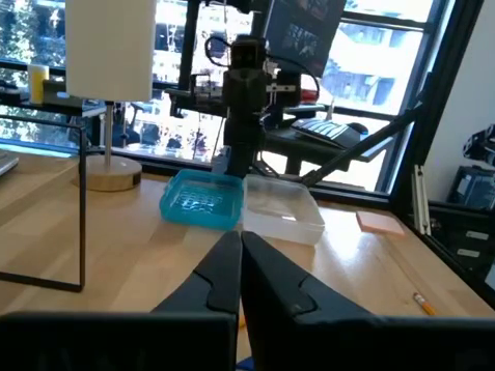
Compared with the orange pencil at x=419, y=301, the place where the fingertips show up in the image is higher.
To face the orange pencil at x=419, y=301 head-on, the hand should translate 10.1 inches right and 8.8 inches down.
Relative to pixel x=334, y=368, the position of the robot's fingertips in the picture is higher.
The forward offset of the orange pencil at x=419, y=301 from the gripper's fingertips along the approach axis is 10.0 inches.
